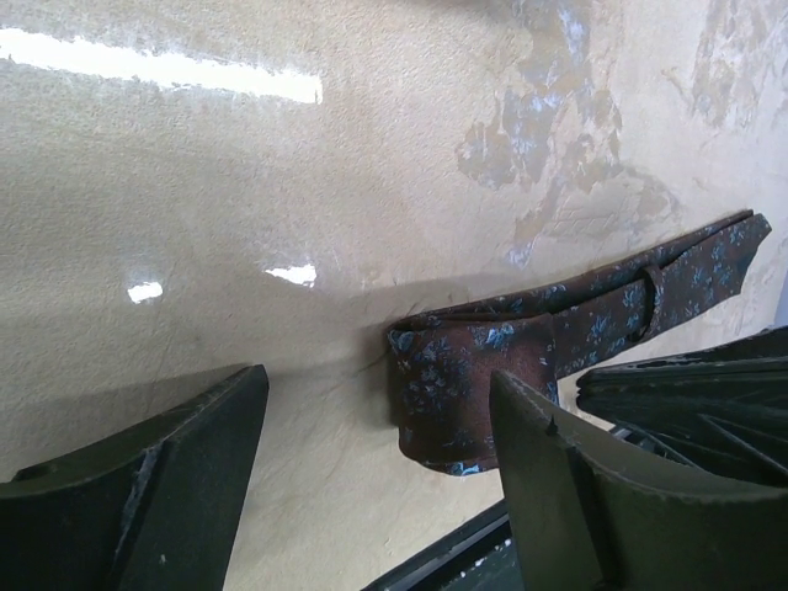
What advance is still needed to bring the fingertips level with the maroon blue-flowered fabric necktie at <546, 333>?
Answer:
3.3 centimetres.
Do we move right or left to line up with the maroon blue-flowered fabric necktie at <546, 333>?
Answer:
Right.
